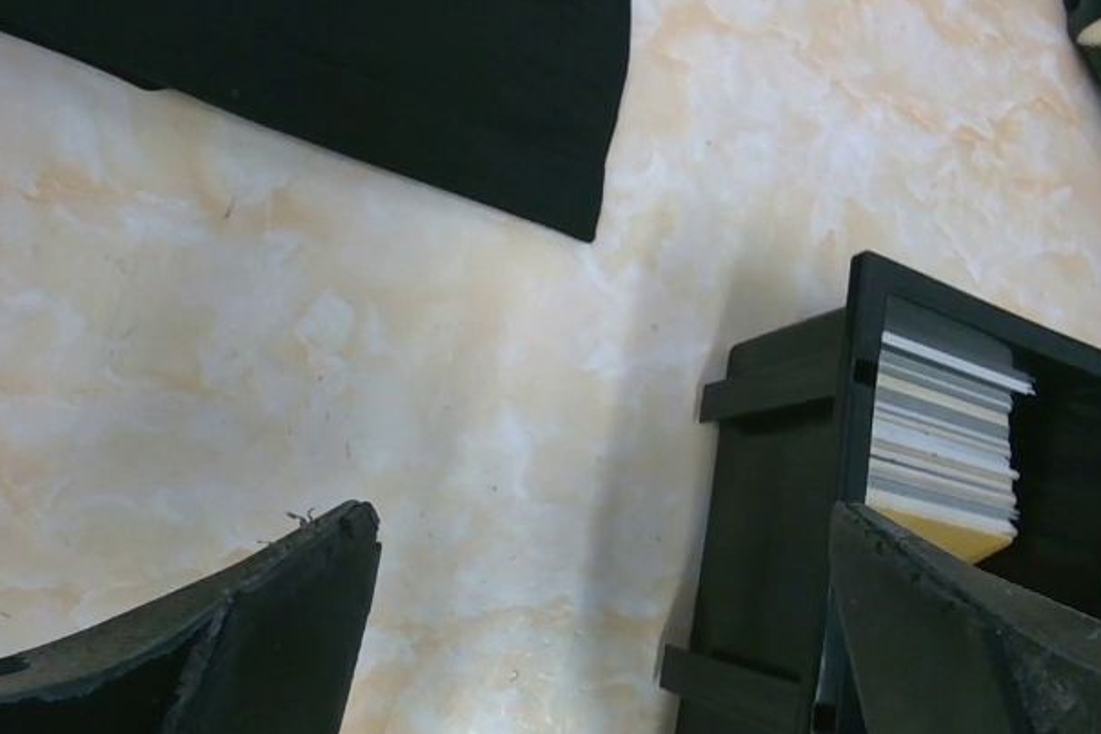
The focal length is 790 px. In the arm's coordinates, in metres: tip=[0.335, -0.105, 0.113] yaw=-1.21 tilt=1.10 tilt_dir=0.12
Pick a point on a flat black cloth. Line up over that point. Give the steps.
Flat black cloth: at (364, 79)
Going straight down, the gripper lands at: (462, 540)
Error right in the picture ≈ -0.040 m
Error up in the picture ≈ 0.133 m
Picture right, in the arm's axes = (cos(yaw), sin(yaw)) = (cos(-1.21), sin(-1.21)) = (0.353, -0.936)
Picture up, in the arm's axes = (-sin(yaw), cos(yaw)) = (0.936, 0.353)
Move = error right × picture right + error up × picture up = -0.040 × (0.353, -0.936) + 0.133 × (0.936, 0.353) = (0.110, 0.084) m
Target = tip + move = (0.335, -0.105) + (0.110, 0.084) = (0.445, -0.021) m
Distance to move = √(0.110² + 0.084²) = 0.138 m
Lined up to begin with (within 0.02 m)? 0.138 ≥ 0.02, so no
